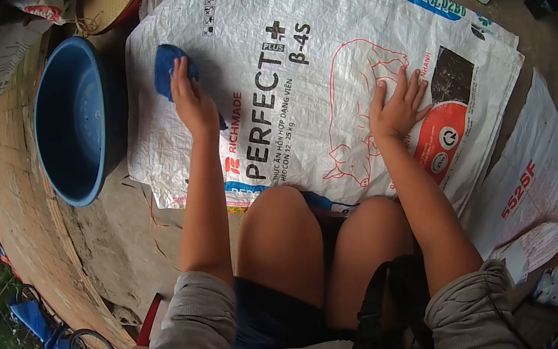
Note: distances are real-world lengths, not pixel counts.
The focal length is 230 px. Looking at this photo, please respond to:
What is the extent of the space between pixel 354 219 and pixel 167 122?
43.3 centimetres

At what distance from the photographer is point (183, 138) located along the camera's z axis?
44.7cm

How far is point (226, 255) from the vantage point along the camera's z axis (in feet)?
1.139

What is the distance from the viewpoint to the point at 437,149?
0.380 m

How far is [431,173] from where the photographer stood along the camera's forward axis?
40.0 cm

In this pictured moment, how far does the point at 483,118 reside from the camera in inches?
13.07

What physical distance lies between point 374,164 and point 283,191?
187 millimetres

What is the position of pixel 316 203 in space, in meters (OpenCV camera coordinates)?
(0.080, 0.061, 0.474)

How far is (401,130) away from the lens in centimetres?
37.3

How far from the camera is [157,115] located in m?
0.420

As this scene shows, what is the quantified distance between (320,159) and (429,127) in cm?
24.4

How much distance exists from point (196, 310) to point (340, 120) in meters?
0.389

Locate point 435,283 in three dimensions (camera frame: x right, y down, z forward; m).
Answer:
(0.182, 0.128, 0.196)

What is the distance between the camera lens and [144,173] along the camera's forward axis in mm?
450

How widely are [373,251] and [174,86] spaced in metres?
0.454

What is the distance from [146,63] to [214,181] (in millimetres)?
298

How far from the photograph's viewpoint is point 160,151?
437mm

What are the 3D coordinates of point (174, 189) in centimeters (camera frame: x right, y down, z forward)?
(-23.9, 3.2, 47.3)
